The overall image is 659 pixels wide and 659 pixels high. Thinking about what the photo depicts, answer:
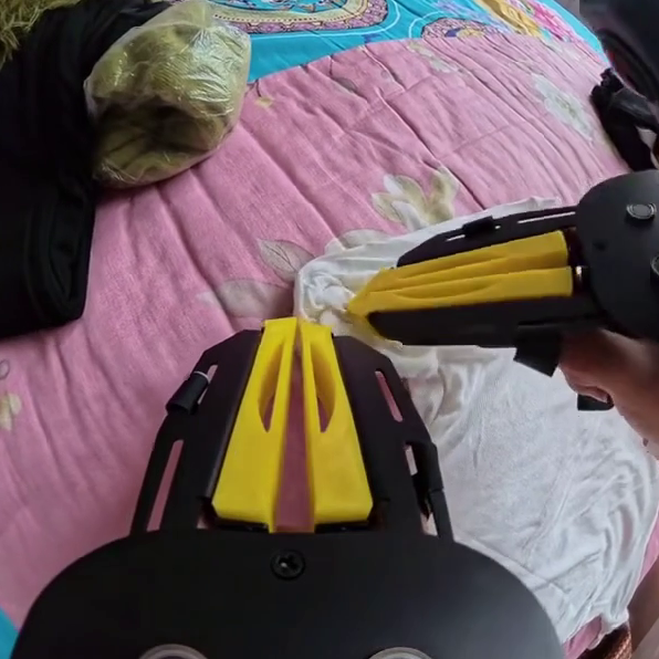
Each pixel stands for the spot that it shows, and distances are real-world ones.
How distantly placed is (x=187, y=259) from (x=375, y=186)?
0.501 feet

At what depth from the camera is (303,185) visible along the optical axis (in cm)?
21.9

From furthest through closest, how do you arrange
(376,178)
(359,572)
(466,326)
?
1. (376,178)
2. (466,326)
3. (359,572)

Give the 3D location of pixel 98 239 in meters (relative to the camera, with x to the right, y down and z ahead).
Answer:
(-0.172, -0.068, 0.187)

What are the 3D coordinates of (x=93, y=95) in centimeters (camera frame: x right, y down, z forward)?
(-15.0, -15.3, 12.8)

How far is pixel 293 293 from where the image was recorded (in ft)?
0.654

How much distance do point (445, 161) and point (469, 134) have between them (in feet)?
0.201

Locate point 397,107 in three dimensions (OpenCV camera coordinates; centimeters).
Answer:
(6.9, -20.9, 24.9)

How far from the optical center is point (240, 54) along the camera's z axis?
161 millimetres

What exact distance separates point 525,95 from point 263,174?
1.245 feet

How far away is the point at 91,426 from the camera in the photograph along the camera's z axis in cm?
16.2

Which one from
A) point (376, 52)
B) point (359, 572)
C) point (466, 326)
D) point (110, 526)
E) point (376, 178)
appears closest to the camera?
point (359, 572)

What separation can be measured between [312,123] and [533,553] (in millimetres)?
417

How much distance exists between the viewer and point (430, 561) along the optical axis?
0.159 ft

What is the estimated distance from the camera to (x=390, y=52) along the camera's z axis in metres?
0.268

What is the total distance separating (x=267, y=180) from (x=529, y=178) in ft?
0.858

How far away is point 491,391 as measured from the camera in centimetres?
21.6

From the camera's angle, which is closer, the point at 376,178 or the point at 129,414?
the point at 129,414

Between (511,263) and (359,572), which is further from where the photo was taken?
(511,263)

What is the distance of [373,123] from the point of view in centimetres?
24.1

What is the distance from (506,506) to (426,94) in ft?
1.264

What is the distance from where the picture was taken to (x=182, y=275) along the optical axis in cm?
19.5

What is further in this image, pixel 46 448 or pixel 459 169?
pixel 459 169
